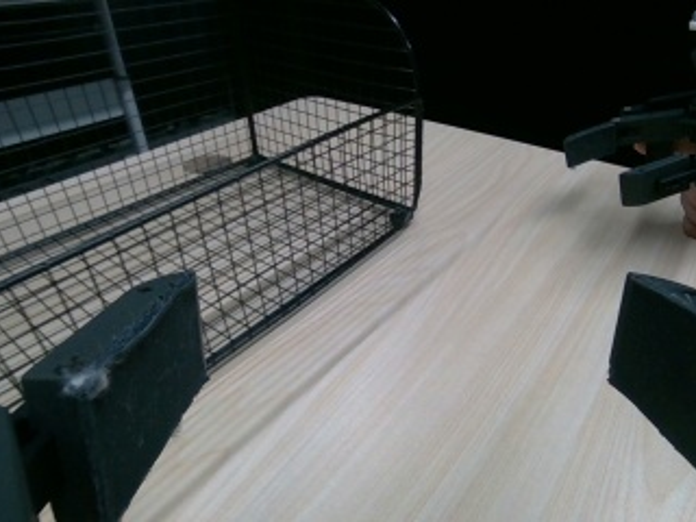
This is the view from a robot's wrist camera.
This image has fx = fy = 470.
distance camera the surface at (555, 388)
1: 9.6 inches
2: 4.8 inches
1
Find which of the surface at (438, 177) and the surface at (575, 214) lies farther from the camera.
1: the surface at (438, 177)
2: the surface at (575, 214)
1
Tell me the distance from the viewpoint to the surface at (694, 353).
1: 1.4 inches
2: 2.9 inches
2
Seen from the camera, which is farther off, the surface at (277, 318) or the surface at (473, 379)?
1: the surface at (473, 379)
2: the surface at (277, 318)
2
Estimate the distance between the camera and the surface at (462, 438).
1: 71.6 inches
2: 35.5 inches
3: 17.6 inches
4: 8.8 inches
4
